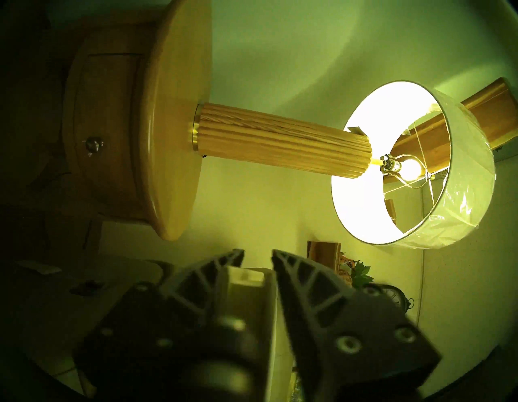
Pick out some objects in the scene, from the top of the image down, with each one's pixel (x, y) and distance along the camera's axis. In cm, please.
- brown wooden box: [327, 254], 118.3 cm
- green potted plant: [359, 277], 116.8 cm
- black round clock: [397, 296], 135.6 cm

